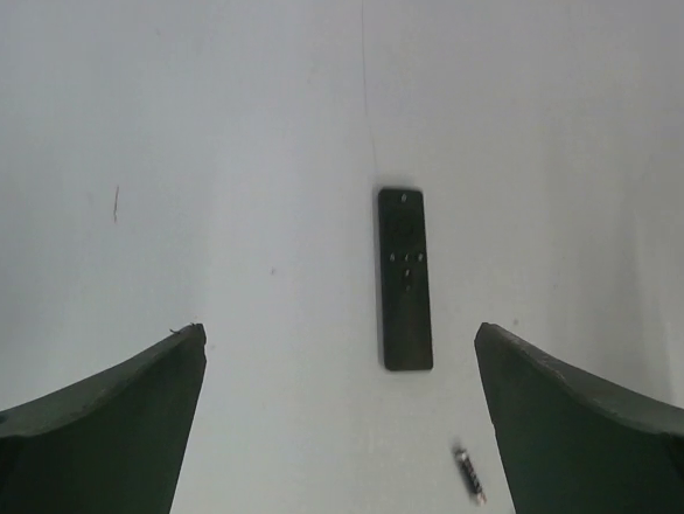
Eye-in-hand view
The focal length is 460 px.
For this image, determine the depth of point (185, 77). (in cm) Digits only. Answer: 36.3
For this image, determine the depth of point (238, 34). (in cm) Digits only. Answer: 38.3
For this image, determine the depth of point (35, 354). (in cm) Digits only. Answer: 29.6
For this image, determine the depth of point (132, 220). (in cm) Digits only. Answer: 33.0
For this image, determine the depth of point (263, 193). (in cm) Digits only. Answer: 36.0
